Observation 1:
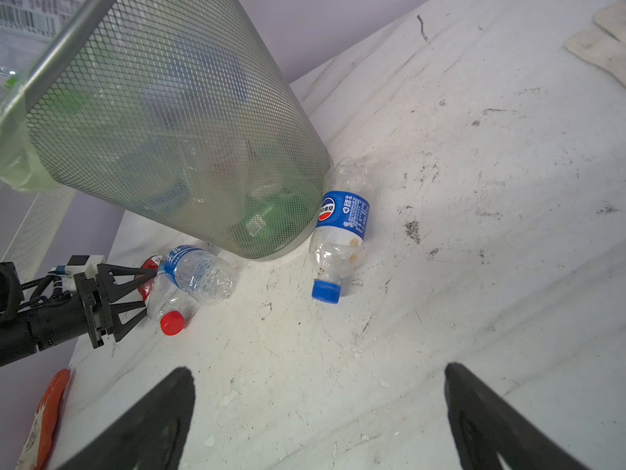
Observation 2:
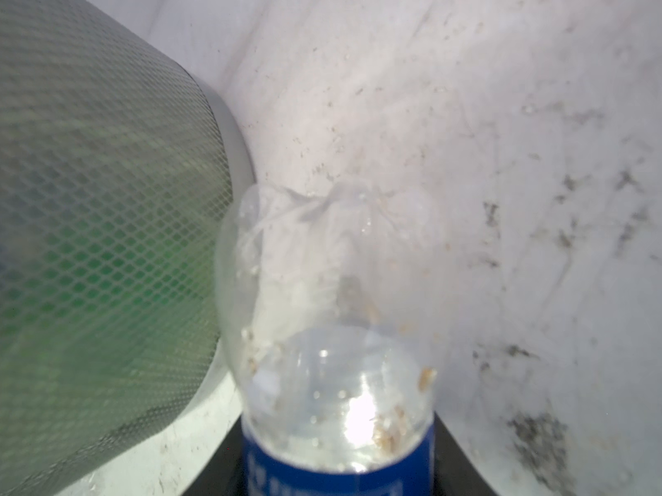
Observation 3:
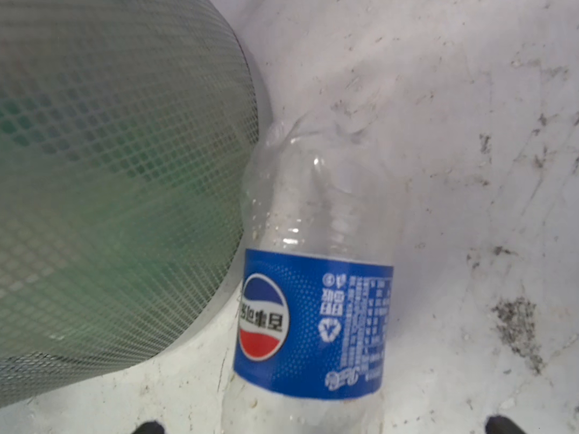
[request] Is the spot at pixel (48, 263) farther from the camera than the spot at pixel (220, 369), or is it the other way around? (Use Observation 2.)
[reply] It's the spot at pixel (220, 369).
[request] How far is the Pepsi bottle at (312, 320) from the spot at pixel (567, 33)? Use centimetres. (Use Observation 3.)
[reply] 14.7 centimeters or so.
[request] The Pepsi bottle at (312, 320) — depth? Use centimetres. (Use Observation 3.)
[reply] Close to 11.3 centimeters.
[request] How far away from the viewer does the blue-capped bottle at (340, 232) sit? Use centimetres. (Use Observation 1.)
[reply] The depth is 28.2 centimeters.
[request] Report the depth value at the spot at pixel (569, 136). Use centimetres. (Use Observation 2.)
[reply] That's 8.5 centimeters.
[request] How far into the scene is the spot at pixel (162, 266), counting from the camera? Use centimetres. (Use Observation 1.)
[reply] 46.5 centimeters or so.
